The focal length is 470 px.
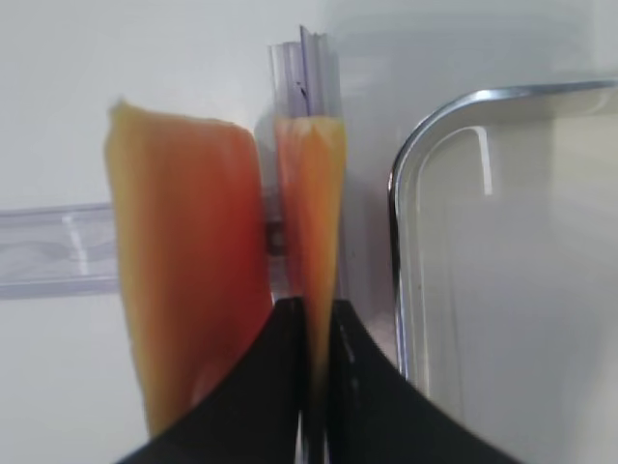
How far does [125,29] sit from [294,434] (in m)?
0.15

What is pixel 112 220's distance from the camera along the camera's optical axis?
0.602ft

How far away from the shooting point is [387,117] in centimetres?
16.4

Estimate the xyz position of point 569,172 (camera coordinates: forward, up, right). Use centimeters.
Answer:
(16.2, 1.3, 8.8)

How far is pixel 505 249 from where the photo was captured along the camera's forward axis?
17.0 centimetres

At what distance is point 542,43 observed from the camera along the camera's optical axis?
0.15 meters

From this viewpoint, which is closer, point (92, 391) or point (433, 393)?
point (433, 393)

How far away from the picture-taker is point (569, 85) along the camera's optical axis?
15.1 centimetres

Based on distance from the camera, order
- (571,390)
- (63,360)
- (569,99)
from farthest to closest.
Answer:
(63,360)
(571,390)
(569,99)

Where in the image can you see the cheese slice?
(311, 221)

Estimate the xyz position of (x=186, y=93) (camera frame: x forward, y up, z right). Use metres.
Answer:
(0.171, 0.043, -0.044)

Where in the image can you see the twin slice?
(182, 280)

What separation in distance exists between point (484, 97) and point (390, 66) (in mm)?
32

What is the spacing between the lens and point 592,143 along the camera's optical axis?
15.9cm

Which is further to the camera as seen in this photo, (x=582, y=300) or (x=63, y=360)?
(x=63, y=360)

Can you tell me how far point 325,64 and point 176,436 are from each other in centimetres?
12.9

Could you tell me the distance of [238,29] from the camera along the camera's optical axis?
164 millimetres

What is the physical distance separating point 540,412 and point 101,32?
0.21 m

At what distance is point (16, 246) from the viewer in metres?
0.19
